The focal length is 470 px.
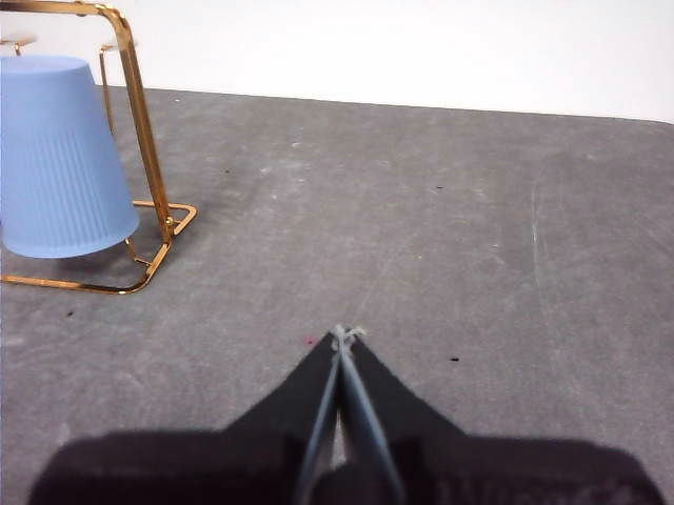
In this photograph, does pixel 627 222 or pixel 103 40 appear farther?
pixel 103 40

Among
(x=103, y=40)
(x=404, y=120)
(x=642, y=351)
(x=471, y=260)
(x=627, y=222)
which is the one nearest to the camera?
(x=642, y=351)

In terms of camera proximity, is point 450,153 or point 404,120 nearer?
point 450,153

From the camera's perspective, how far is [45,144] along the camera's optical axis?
10.43 inches

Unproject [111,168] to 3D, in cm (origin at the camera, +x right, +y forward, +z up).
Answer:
(-14.7, 30.0, 5.2)

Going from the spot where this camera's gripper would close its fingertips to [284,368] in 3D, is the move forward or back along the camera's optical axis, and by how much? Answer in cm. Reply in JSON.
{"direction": "forward", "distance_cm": 14.4}

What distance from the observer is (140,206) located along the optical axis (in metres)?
0.429

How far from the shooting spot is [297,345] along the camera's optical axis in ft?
0.964

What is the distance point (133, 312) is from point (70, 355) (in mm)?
44

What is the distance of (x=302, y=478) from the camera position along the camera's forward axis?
7.3 cm

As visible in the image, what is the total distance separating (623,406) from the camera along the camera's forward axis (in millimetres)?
264

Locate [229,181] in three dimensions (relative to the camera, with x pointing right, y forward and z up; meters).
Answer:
(-0.118, 0.481, 0.071)

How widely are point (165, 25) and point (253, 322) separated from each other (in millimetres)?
575

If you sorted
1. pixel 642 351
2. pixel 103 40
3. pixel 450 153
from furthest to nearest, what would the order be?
pixel 103 40 → pixel 450 153 → pixel 642 351

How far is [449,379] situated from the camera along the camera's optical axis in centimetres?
27.6

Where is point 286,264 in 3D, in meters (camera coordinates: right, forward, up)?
(-0.045, 0.364, -0.010)

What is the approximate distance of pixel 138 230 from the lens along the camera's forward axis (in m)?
0.396

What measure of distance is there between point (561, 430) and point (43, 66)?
342 millimetres

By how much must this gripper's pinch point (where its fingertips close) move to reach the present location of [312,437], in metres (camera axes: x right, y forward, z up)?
(-0.005, -0.054, -0.005)

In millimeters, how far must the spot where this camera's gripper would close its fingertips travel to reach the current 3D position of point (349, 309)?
190

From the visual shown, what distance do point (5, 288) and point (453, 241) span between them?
335mm

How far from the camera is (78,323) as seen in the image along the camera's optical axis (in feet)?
0.994

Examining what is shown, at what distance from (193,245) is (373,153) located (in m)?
0.262

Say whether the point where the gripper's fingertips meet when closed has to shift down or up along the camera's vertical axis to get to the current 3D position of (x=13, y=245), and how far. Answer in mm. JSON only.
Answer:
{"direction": "up", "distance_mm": 29}

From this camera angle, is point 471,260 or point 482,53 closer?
point 471,260

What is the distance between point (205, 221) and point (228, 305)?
119 mm

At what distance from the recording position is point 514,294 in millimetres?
344
